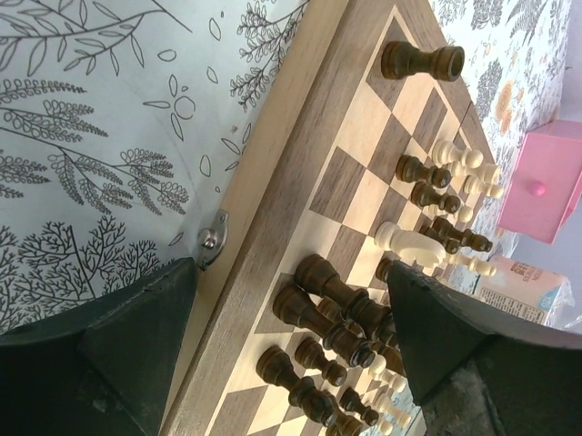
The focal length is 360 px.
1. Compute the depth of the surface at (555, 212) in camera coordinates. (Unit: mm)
490
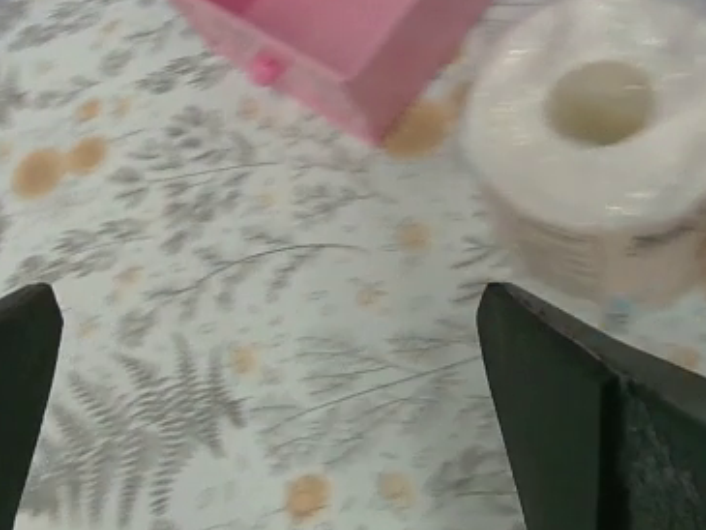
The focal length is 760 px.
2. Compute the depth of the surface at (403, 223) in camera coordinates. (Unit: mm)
425
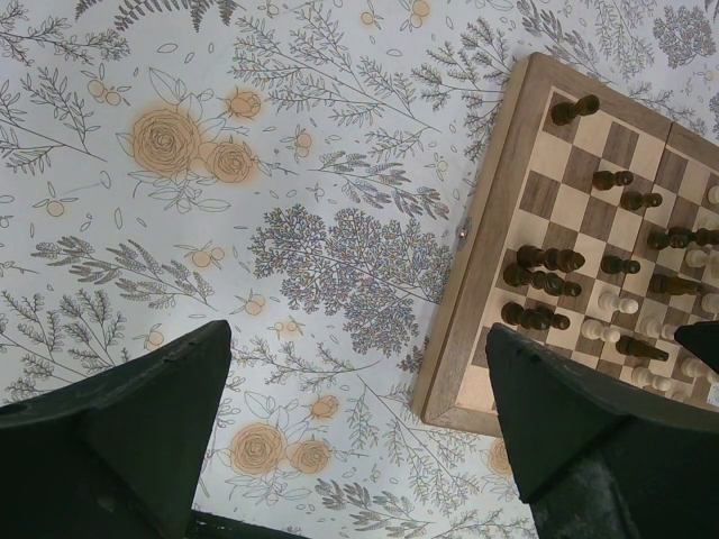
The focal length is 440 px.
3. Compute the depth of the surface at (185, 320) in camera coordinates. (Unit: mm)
293
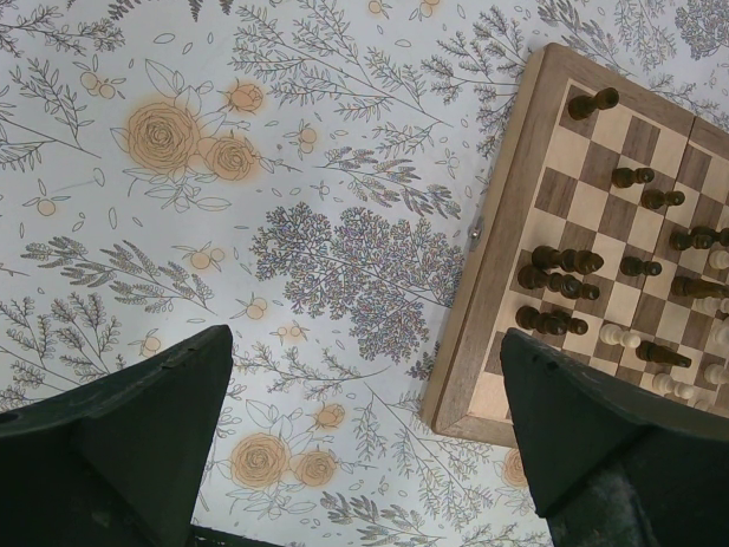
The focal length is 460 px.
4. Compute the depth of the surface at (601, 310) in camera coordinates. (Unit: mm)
353
